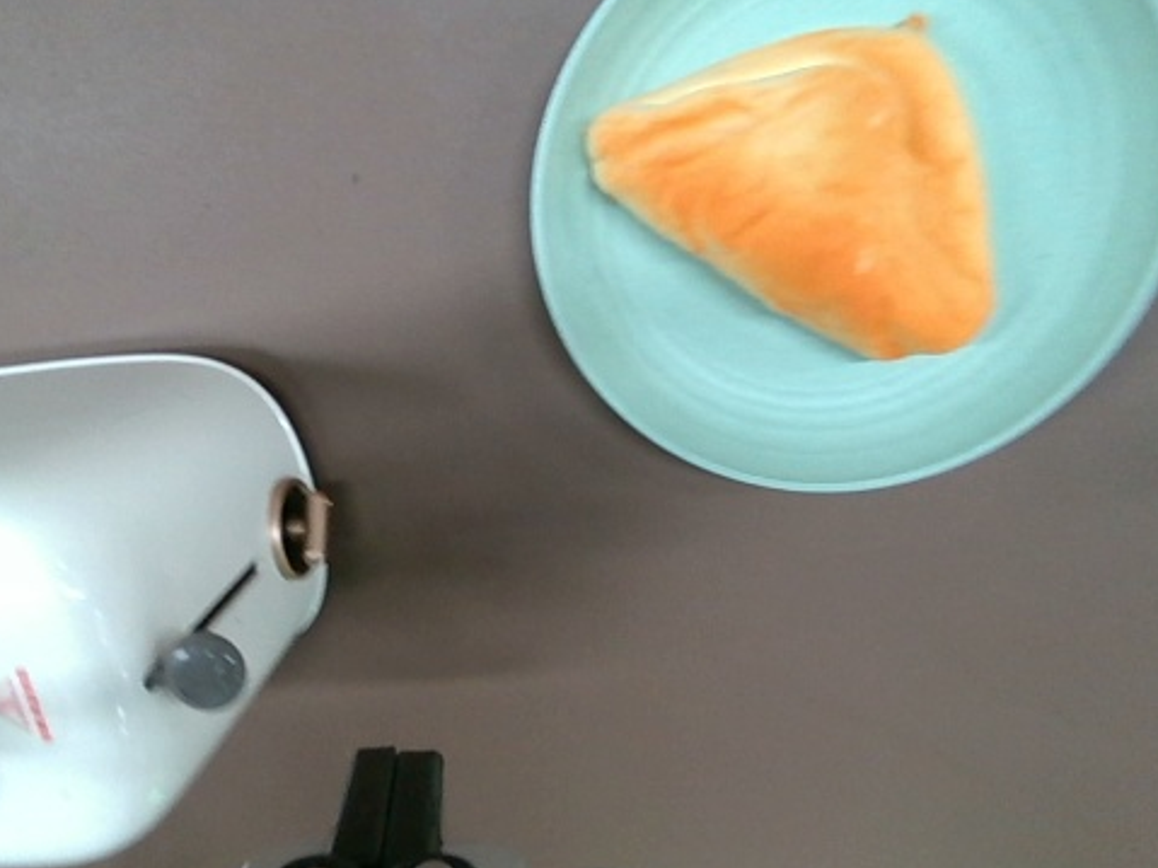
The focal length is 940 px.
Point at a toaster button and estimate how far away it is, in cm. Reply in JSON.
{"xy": [197, 668], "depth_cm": 25.9}
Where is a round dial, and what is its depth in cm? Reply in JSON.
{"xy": [303, 528], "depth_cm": 36.2}
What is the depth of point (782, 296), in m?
0.303
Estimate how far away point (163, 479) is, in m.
0.296
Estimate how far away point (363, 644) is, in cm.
42.4
